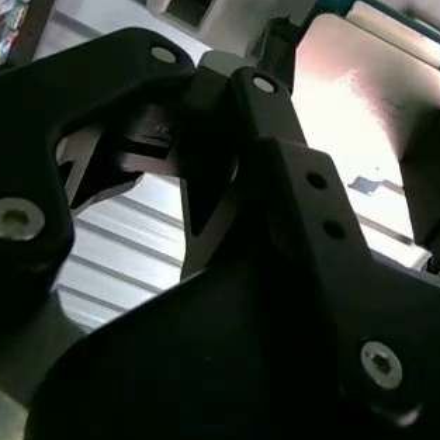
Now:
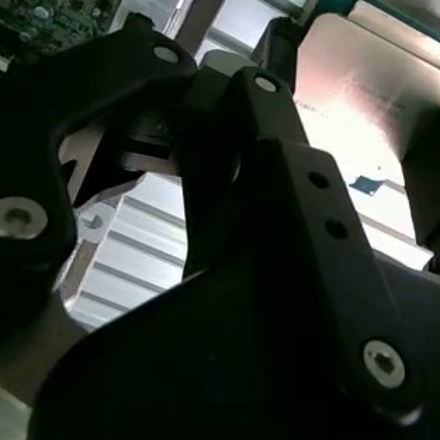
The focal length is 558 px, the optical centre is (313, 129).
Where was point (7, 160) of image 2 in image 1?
on the gripper
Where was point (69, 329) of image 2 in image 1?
on the gripper
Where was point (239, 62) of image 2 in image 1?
on the gripper
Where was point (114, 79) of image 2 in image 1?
on the gripper
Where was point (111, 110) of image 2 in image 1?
on the gripper
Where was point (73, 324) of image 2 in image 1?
on the gripper
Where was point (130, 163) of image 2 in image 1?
on the gripper
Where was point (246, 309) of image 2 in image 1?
on the gripper
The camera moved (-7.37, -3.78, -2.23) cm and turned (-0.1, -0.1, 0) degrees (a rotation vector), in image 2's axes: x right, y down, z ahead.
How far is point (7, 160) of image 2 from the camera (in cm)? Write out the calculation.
Match in image 1: it moves with the camera, so can't triangulate
Depth: about 7.1 cm
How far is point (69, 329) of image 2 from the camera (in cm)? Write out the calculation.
Match in image 1: it moves with the camera, so can't triangulate
Depth: about 6.7 cm
